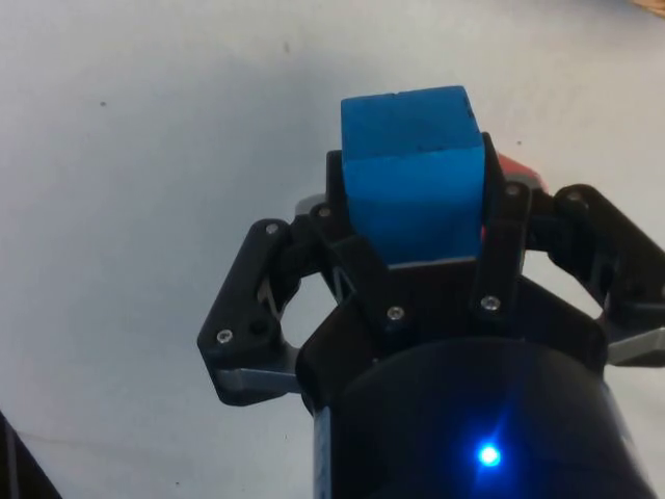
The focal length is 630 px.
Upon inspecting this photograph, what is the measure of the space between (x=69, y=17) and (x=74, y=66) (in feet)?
0.090

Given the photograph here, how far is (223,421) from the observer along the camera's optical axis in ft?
1.882

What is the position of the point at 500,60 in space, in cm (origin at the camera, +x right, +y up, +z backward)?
(9.4, 11.4, -36.3)

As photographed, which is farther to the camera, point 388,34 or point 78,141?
point 78,141

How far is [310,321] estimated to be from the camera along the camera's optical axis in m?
0.494

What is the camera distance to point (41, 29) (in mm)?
345

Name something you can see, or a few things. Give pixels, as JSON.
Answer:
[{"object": "blue cube", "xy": [414, 172]}]

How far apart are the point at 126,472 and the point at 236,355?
0.537m

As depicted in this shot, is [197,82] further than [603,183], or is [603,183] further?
[603,183]

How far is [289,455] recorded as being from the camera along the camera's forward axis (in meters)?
0.614

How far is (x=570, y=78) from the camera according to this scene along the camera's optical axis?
1.217ft

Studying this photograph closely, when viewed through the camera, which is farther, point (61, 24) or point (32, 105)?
point (32, 105)

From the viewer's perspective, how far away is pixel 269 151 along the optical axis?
1.298ft

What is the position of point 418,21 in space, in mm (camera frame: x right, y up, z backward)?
(46, 131, -347)

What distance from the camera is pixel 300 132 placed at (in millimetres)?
388

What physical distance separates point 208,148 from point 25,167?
116mm

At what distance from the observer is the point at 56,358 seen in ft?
1.678

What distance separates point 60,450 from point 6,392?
0.294 feet
